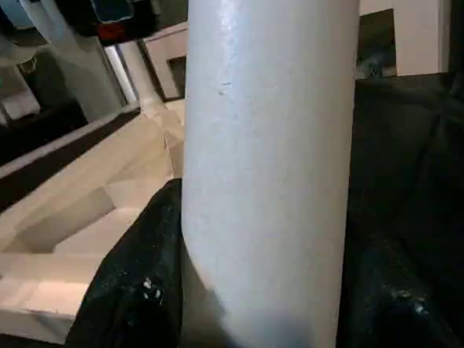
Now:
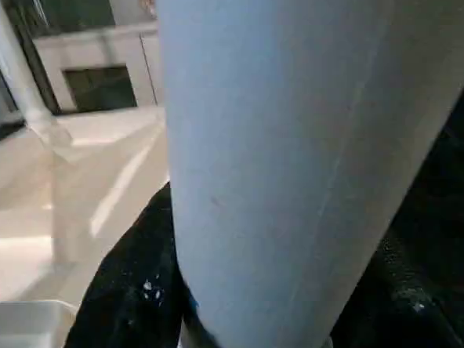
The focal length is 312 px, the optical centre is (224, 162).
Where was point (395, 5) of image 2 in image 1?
out of view
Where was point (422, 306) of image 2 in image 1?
on the gripper
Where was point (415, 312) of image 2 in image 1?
on the gripper
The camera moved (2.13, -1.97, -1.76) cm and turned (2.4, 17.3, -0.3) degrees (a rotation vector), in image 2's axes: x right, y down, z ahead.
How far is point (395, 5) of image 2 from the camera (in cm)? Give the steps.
In image 1: out of view, so can't triangulate
Estimated depth ~ 3.5 cm
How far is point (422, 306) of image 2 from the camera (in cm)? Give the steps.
In image 1: it moves with the camera, so can't triangulate
Estimated depth ~ 6.0 cm
